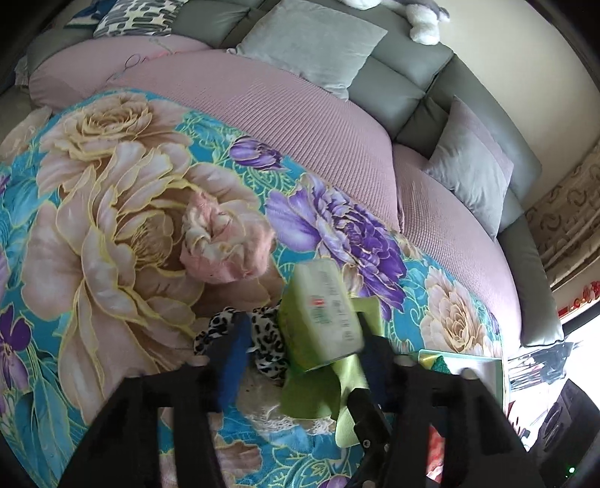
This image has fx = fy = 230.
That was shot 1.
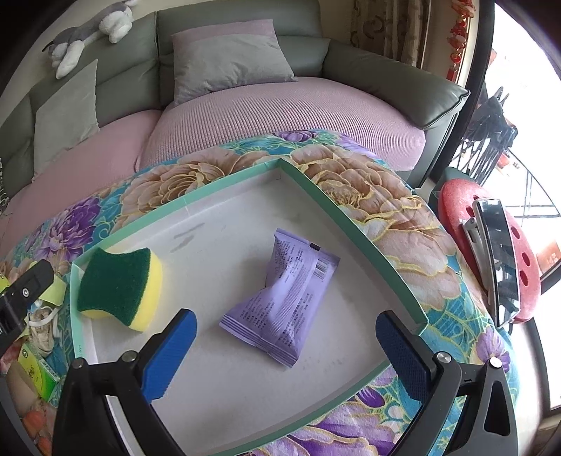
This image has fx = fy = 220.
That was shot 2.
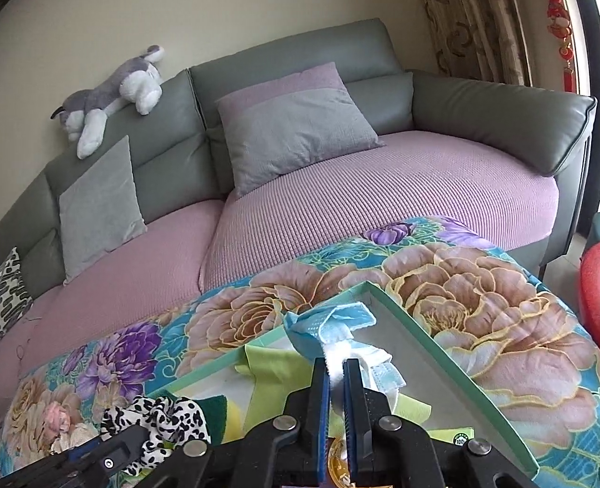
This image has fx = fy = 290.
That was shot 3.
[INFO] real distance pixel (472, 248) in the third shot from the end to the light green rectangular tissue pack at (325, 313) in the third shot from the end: 0.596 m.
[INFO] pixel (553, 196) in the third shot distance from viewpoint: 0.477 m.
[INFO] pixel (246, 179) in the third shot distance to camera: 0.753 m.
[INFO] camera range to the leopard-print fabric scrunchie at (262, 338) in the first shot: 0.139 m.
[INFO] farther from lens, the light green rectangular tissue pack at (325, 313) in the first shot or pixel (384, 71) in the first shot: Pixel (384, 71) in the first shot.
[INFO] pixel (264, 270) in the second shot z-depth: 0.193 m.
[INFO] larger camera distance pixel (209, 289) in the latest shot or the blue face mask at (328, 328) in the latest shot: Pixel (209, 289) in the latest shot.
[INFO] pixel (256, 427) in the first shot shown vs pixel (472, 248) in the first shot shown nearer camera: Pixel (256, 427) in the first shot shown.
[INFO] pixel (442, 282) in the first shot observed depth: 0.340 m.
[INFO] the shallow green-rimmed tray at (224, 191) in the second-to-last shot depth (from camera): 0.233 m.
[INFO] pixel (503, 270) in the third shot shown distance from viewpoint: 0.261 m.
